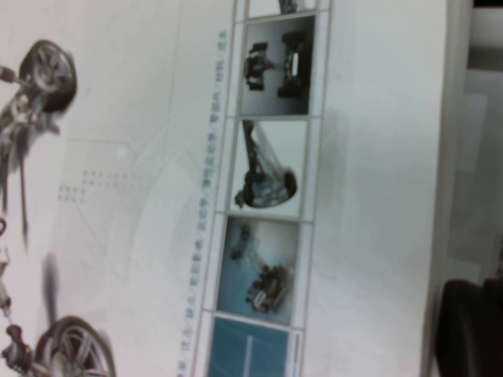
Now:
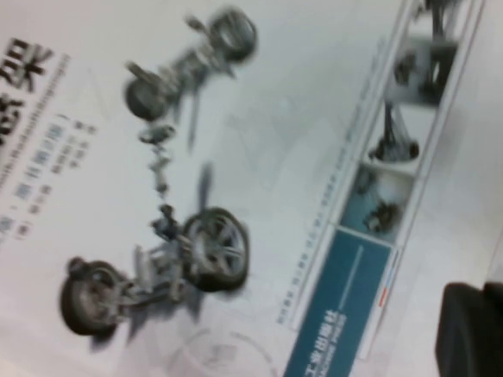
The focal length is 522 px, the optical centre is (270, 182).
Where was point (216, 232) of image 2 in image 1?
[73, 351]
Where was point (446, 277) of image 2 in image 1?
[367, 361]
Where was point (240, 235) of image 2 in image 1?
[101, 350]
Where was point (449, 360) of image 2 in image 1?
on the gripper
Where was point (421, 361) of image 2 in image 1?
out of view
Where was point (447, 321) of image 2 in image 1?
on the gripper
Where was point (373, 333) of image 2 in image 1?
out of view
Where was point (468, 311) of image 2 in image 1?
on the gripper
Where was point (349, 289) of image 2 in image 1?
out of view
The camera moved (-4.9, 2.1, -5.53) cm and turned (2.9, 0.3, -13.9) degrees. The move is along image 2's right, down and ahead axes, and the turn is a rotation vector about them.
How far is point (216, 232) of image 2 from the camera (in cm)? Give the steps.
Same point in image 1: (73, 351)
Lens distortion: small
Without the rotation = (73, 351) rotated by (-2.9, -0.3, 13.9) degrees = (28, 327)
Disparity in x = 28 - 216 = -188 px
Pixels from centre = 28 - 270 = -242 px
Depth = (focal length · move right - pixels from centre · move ahead) / disparity = (522 · (-4.9) - (-242) · (-5.53)) / (-188) = (-2557.8 - 1338.26) / (-188) = -3896.06 / (-188) = 20.7 cm
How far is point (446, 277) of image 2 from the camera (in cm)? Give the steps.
Same point in image 1: (367, 361)
Lens distortion: small
Without the rotation = (367, 361) rotated by (-2.9, -0.3, 13.9) degrees = (316, 409)
Disparity in y = 409 - 277 = 132 px
Pixels from centre = 409 - 182 = 227 px
Depth = (focal length · move down - pixels from centre · move ahead) / disparity = (522 · 2.1 - 227 · (-5.53)) / 132 = (1096.2 - (-1255.31)) / 132 = 2351.51 / 132 = 17.8 cm
